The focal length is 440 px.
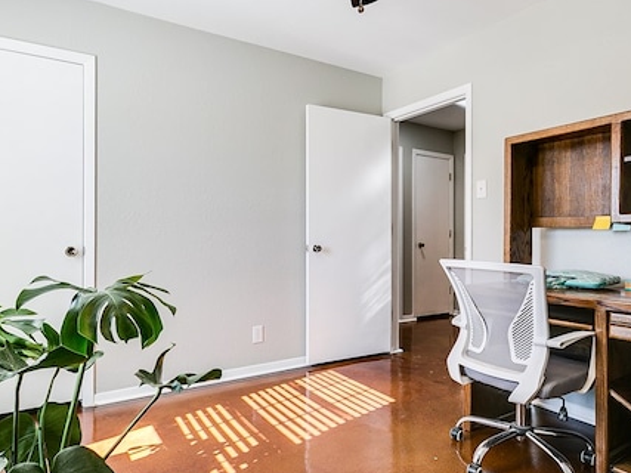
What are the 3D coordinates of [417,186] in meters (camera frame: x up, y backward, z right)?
(0.61, -5.52, 1.27)

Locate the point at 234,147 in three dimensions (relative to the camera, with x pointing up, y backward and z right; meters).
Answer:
(0.65, -3.23, -0.59)

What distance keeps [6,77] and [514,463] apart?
10.9 ft

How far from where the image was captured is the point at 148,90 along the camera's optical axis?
9.58ft

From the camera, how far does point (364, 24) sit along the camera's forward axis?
9.83 ft

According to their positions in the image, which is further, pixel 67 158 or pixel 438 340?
pixel 438 340

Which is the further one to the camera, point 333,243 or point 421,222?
point 421,222

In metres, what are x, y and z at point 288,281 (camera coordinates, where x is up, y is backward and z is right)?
(-0.35, -3.47, -0.21)

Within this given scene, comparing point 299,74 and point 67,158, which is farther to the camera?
point 299,74

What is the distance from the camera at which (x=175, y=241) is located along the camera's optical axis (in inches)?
118

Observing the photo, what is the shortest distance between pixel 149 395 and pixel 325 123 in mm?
2359

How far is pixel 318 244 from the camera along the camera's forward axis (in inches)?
138

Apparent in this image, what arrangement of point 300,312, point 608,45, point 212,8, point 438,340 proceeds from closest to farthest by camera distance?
1. point 608,45
2. point 212,8
3. point 300,312
4. point 438,340

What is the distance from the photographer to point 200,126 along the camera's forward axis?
309 cm

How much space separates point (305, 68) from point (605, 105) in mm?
2117

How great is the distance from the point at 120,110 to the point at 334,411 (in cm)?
229

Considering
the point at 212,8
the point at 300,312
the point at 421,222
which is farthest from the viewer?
the point at 421,222

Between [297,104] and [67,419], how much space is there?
2.92m

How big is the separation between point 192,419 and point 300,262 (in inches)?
55.6

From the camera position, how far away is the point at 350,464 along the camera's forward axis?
2020mm

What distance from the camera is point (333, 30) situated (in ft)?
10.1

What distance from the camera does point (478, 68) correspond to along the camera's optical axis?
3.09 metres

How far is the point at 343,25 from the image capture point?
3.02 meters
